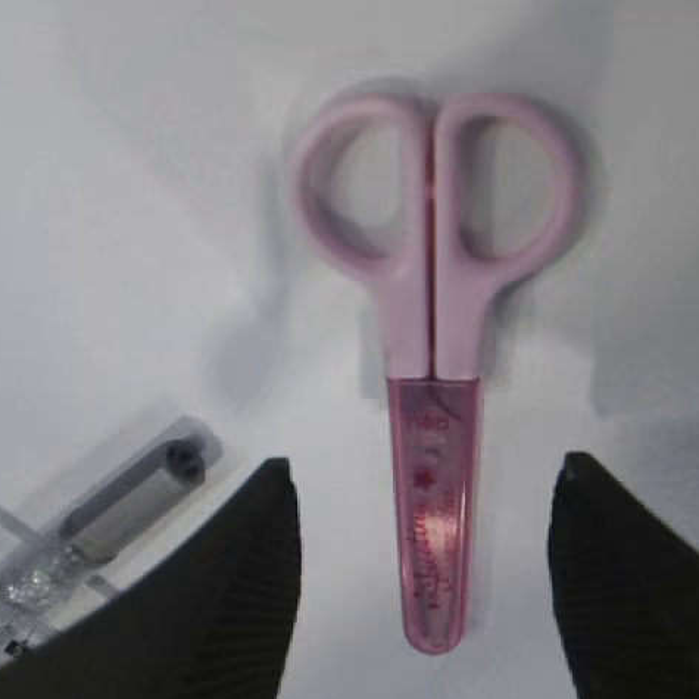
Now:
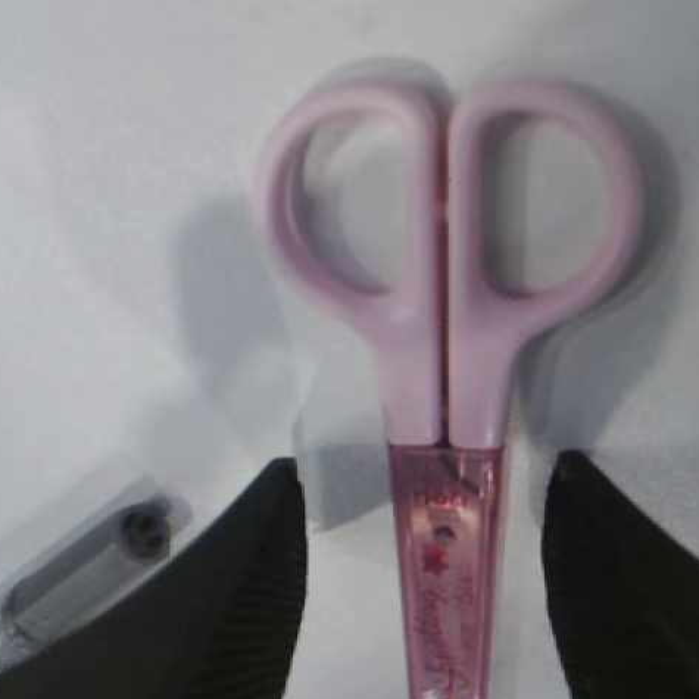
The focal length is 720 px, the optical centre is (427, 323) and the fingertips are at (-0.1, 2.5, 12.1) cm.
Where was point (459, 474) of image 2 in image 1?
[443, 402]
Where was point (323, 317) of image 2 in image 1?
[334, 278]
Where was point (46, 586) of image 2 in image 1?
[100, 509]
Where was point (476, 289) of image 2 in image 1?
[456, 253]
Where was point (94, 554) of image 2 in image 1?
[143, 479]
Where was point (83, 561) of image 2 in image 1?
[133, 485]
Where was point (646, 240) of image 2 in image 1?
[581, 215]
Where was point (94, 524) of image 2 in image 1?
[141, 457]
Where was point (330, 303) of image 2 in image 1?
[342, 266]
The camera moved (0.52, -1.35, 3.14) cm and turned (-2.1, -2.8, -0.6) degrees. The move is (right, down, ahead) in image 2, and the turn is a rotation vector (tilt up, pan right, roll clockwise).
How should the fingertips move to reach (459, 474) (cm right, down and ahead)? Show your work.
Match in image 1: (443, 402)
Lens distortion: small
Without the rotation = (443, 402) rotated by (2.1, 2.8, 0.6) degrees = (477, 376)
Parallax in y = 376 - 474 = -98 px
Pixels from centre = 376 - 323 = 53 px
Depth = (focal length * move down - pixels from centre * move ahead) / parallax = (720 * (-1.35) - 53 * 3.14) / (-98) = (-972 - 166.42) / (-98) = -1138.42 / (-98) = 11.6 cm
Right of the camera = (x - centre x) * depth / focal length = (459 - 427) * 11.6 / 720 = 0.5 cm
Down from the camera = (y - centre y) * depth / focal length = (474 - 323) * 11.6 / 720 = 2.4 cm
From the fingertips = (right, down, depth) - fingertips = (0.5, 2.4, 11.6) - (-0.1, 2.5, 12.1) = (0.6, -0.1, -0.5) cm
Between the fingers? yes
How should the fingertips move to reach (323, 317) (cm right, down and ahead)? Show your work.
Match in image 1: (334, 278)
Lens distortion: small
Without the rotation = (334, 278) rotated by (2.1, 2.8, 0.6) degrees = (370, 251)
Parallax in y = 251 - 317 = -66 px
Pixels from centre = 251 - 323 = -72 px
Depth = (focal length * move down - pixels from centre * move ahead) / parallax = (720 * (-1.35) - (-72) * 3.14) / (-66) = (-972 - (-226.08)) / (-66) = -745.92 / (-66) = 11.3 cm
Right of the camera = (x - centre x) * depth / focal length = (323 - 427) * 11.3 / 720 = -1.6 cm
Down from the camera = (y - centre y) * depth / focal length = (317 - 323) * 11.3 / 720 = -0.1 cm
From the fingertips = (right, down, depth) - fingertips = (-1.6, -0.1, 11.3) - (-0.1, 2.5, 12.1) = (-1.5, -2.6, -0.8) cm
Between the fingers? no
